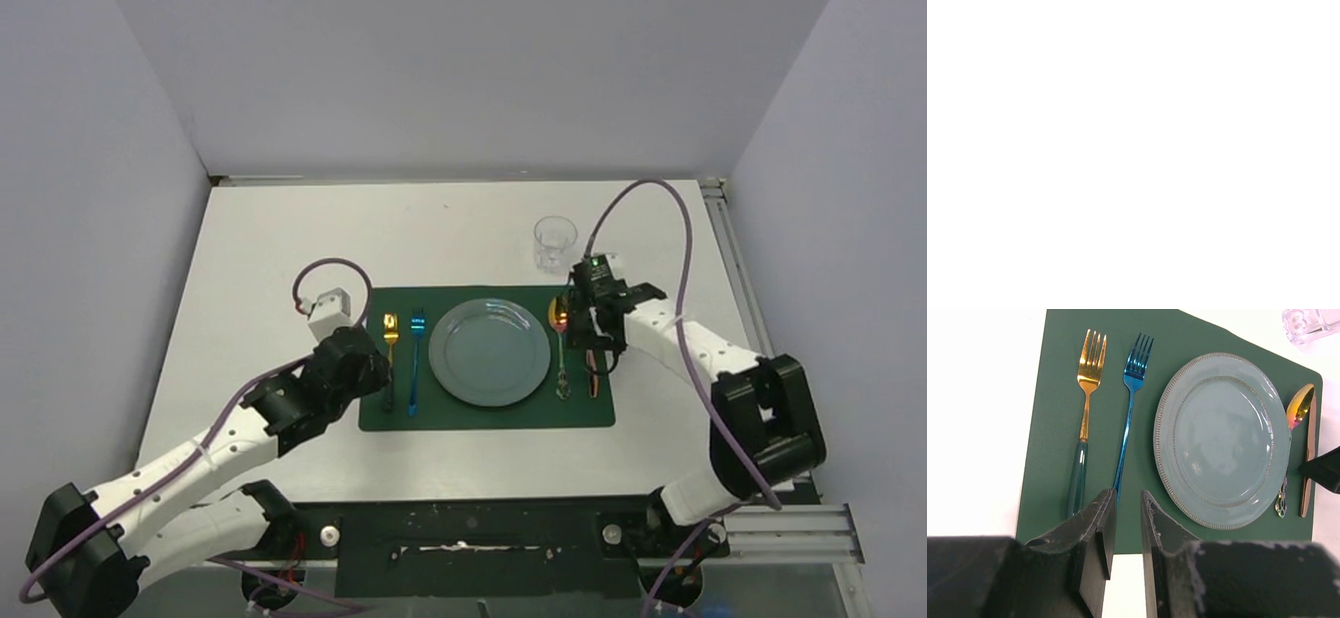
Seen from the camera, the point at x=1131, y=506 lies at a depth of 282 mm.
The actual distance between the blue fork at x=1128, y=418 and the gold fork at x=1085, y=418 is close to 48 mm.
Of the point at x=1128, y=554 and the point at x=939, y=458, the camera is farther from the point at x=1128, y=554.
